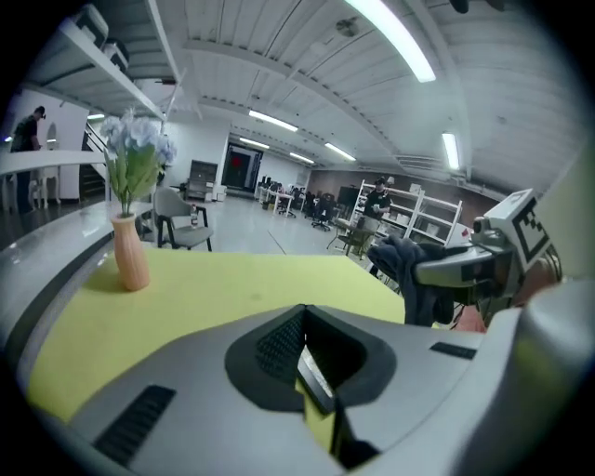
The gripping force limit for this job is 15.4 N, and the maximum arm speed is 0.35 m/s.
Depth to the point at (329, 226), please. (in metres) 5.15 m
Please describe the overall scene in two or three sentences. The view looks out over a yellow surface in a large indoor workspace, with a vase of pale blue flowers on the left and a mechanical gripper holding dark fabric on the right. Grey gripper jaws with black tips fill the foreground. Chairs, desks, shelving and people are visible in the background.
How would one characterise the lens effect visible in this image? Strong fisheye distortion with dark corners.
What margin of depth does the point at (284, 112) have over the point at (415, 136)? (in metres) 0.76 m
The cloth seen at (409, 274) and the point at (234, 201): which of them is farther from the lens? the point at (234, 201)
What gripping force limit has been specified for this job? 15.4 N
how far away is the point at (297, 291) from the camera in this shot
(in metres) 0.32 m
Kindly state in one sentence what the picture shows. The picture shows a wide-angle view from a gripper over a yellow tabletop with a flower vase, in a spacious room with people and furniture behind it.
